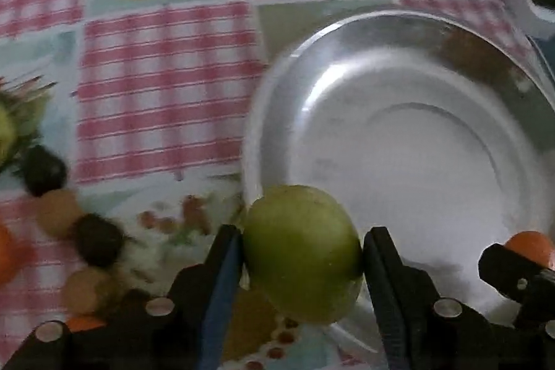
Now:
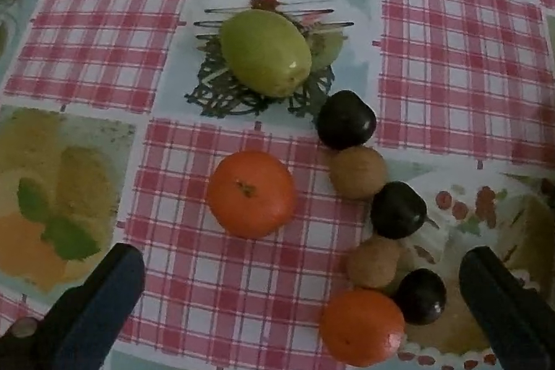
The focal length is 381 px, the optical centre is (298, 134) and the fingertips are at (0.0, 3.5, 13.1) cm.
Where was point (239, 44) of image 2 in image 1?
out of view
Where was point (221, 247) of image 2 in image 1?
out of view
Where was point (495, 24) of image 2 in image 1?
[195, 35]
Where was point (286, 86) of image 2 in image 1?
out of view
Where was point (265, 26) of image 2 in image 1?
out of view
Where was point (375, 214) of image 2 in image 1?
[81, 248]
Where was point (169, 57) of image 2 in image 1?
out of view
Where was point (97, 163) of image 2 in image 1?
out of view
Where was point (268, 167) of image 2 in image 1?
out of view
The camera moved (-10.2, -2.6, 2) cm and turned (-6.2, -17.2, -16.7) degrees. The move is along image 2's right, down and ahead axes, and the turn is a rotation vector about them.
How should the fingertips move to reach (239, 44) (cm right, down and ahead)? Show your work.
Same point in image 1: out of view, so can't triangulate
Estimated depth ≈ 17.8 cm
Right of the camera = (x - centre x) · depth / focal length = (239 - 298) · 17.8 / 381 = -2.8 cm
Down from the camera = (y - centre y) · depth / focal length = (44 - 134) · 17.8 / 381 = -4.2 cm
From the fingertips = (right, down, depth) - fingertips = (-2.8, -4.2, 17.8) - (0.0, 3.5, 13.1) = (-2.8, -7.7, 4.7) cm
Is that point where the fingertips would close? no
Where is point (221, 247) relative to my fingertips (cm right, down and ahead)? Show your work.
Same point in image 1: out of view, so can't triangulate
Estimated depth ≈ 17.7 cm
Right of the camera ≈ -3.8 cm
Down from the camera ≈ 5.5 cm
From the fingertips = (right, down, depth) - fingertips = (-3.8, 5.5, 17.7) - (0.0, 3.5, 13.1) = (-3.8, 2.0, 4.6) cm
Is that point where the fingertips would close? no
